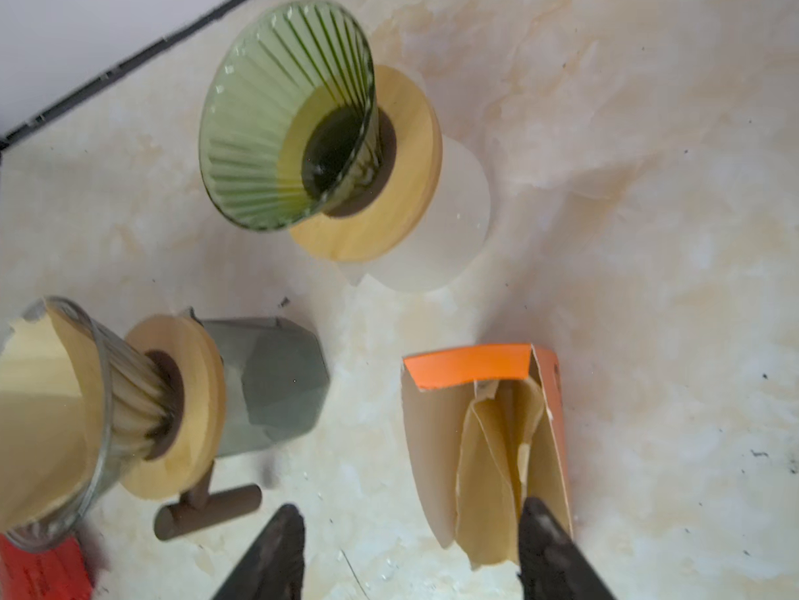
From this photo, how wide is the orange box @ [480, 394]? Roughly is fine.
6 cm

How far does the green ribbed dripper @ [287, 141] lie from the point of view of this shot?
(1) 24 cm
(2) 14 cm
(1)

